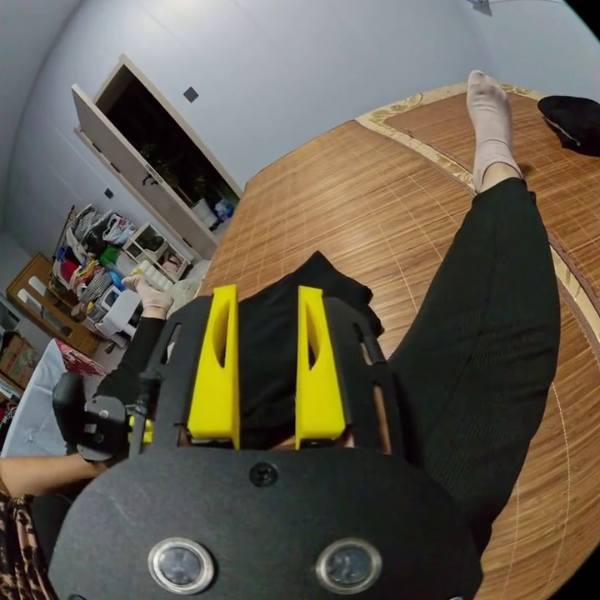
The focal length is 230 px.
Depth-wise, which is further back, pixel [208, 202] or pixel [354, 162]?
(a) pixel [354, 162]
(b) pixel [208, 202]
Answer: b
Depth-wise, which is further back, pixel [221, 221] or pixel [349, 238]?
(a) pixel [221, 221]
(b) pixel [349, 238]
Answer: a
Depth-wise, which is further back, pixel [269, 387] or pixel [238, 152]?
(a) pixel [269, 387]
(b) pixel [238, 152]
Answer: b
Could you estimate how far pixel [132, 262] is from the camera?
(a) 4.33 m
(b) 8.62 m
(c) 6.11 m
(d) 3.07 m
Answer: d
